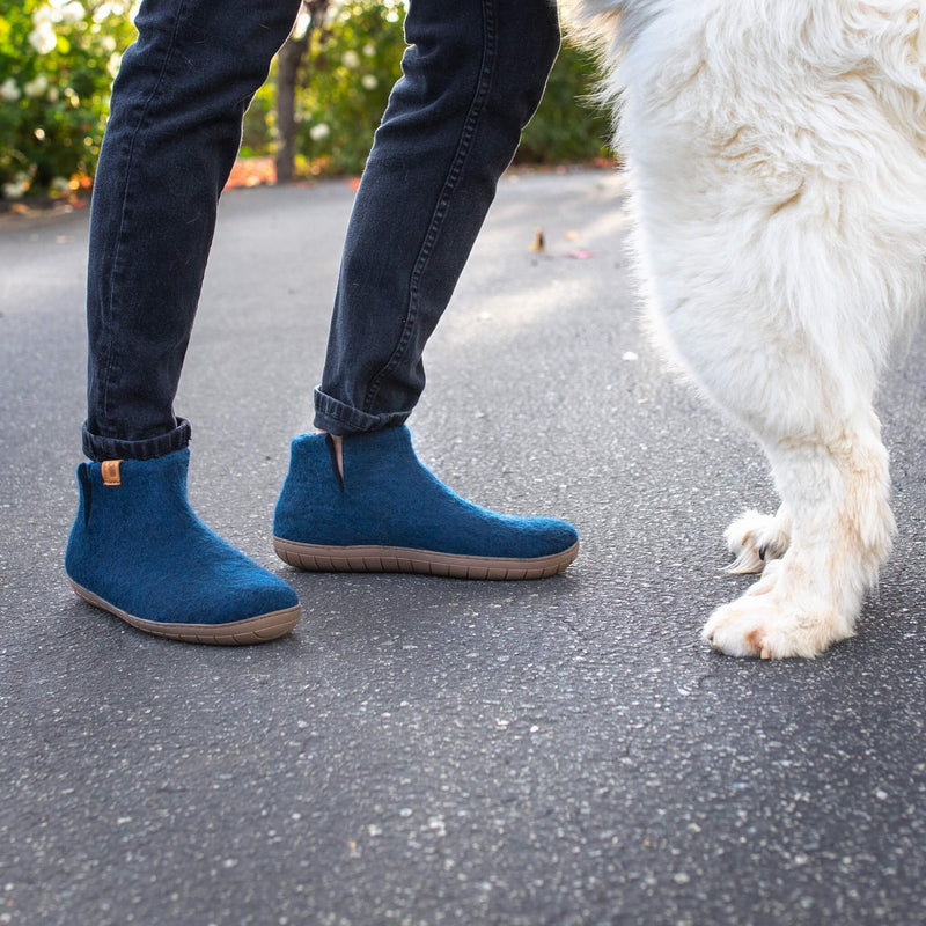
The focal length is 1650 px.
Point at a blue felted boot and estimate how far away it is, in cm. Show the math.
Position in the image: (401, 516)
Endpoints: (283, 489), (574, 558)
Apparent span = sqrt((574 - 283)^2 + (558 - 489)^2) = 299 px
Physical span: about 28.7 cm
Distance = focal length * physical span / apparent span = 1650 * 28.7 / 299 = 158.4 cm
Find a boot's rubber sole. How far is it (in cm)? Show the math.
Position in the image: (417, 560)
Endpoints: (278, 553), (565, 567)
Apparent span = sqrt((565 - 278)^2 + (567 - 553)^2) = 287 px
Physical span: about 27.7 cm
Distance = focal length * physical span / apparent span = 1650 * 27.7 / 287 = 159.3 cm
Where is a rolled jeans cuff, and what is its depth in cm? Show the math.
Position in the image: (136, 447)
Endpoints: (83, 450), (189, 439)
Apparent span = sqrt((189 - 83)^2 + (450 - 439)^2) = 107 px
Physical span: about 9.3 cm
Distance = focal length * physical span / apparent span = 1650 * 9.3 / 107 = 143.4 cm
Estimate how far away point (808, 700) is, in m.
1.320
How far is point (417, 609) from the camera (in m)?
1.516
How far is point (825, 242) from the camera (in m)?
1.320
